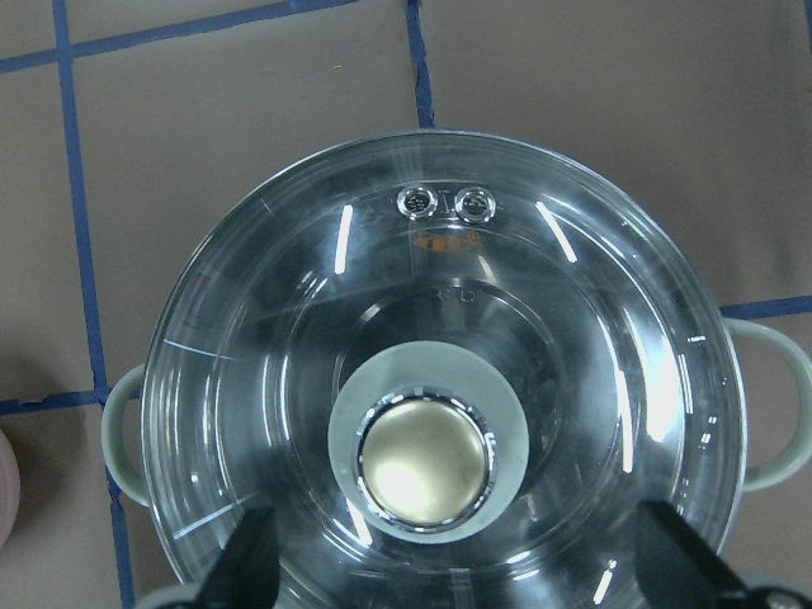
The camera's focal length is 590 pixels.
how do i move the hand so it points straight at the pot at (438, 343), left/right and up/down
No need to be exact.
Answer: I'd say 0 cm to the left and 4 cm up.
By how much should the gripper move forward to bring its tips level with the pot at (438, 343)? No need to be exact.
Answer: 6 cm or so.
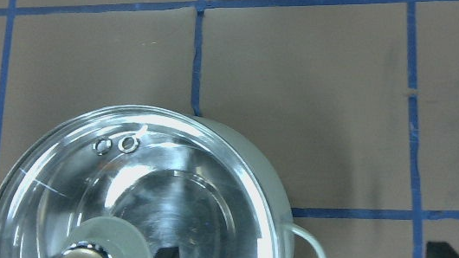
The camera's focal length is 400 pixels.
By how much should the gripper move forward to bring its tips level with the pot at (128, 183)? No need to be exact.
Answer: 25 cm or so.
